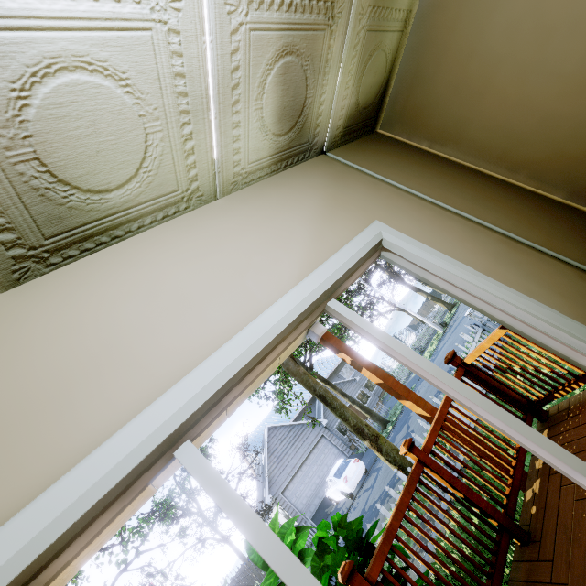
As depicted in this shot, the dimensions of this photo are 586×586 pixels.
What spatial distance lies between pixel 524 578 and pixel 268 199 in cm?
327

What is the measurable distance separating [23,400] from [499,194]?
2700 millimetres

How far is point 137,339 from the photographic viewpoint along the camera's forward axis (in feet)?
3.14

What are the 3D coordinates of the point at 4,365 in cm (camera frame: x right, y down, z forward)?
(-83, 21, 85)

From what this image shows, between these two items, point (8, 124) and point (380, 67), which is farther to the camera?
point (380, 67)

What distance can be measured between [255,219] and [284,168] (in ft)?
1.94

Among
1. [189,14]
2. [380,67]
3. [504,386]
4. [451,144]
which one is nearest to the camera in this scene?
[189,14]

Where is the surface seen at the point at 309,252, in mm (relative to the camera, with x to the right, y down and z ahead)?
(79, -190, 1366)

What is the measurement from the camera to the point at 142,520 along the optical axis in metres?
10.7

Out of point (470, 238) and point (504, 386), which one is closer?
point (470, 238)

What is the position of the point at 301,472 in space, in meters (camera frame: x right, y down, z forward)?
(0.62, 12.81, 20.86)

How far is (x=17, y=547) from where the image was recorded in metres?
0.60

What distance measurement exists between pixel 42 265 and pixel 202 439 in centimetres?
300

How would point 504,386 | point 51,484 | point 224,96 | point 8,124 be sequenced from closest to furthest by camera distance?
1. point 51,484
2. point 8,124
3. point 224,96
4. point 504,386

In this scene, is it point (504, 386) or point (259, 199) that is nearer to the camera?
point (259, 199)

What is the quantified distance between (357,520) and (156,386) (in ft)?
11.4

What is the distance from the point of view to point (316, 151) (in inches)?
81.1

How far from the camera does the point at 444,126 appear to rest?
2355 mm

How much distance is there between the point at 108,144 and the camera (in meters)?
1.02

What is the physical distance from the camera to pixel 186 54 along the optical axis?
41.8 inches

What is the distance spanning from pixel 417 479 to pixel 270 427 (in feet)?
71.9

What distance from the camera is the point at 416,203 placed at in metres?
1.81

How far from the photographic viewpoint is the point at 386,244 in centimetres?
152
